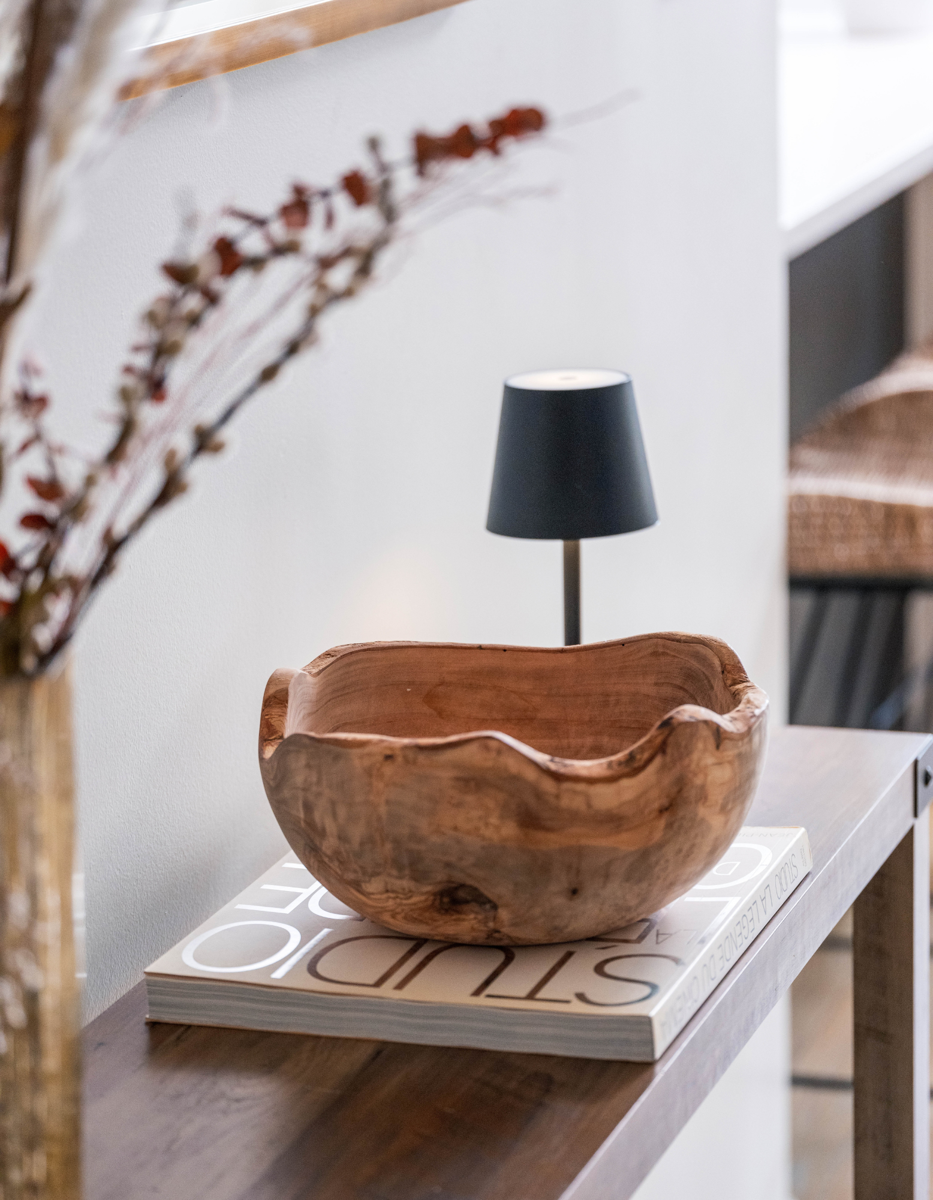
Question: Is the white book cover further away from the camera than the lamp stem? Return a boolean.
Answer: False

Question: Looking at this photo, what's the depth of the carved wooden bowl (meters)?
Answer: 1.23 metres

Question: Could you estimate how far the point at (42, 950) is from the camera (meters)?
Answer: 0.99 metres

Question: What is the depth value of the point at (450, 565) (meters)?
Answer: 1.85 metres

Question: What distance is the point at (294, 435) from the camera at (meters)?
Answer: 1.59 metres

